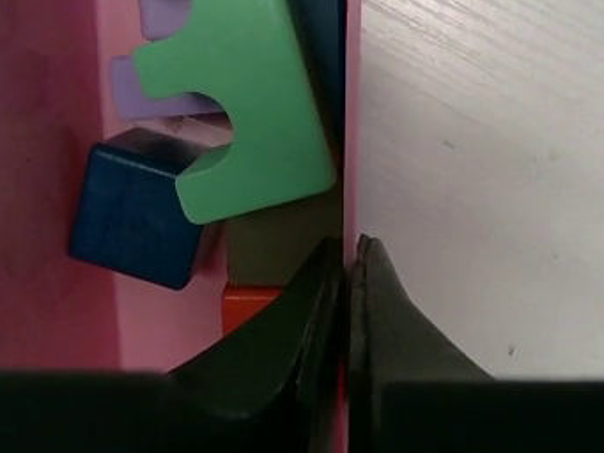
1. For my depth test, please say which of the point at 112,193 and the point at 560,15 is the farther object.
The point at 560,15.
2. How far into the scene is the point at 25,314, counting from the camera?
About 155 millimeters.
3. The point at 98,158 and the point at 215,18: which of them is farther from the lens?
The point at 98,158.
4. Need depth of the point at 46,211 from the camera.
About 158 millimeters.
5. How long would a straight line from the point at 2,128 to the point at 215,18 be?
About 50 millimeters.
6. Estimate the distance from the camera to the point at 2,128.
About 141 millimeters.
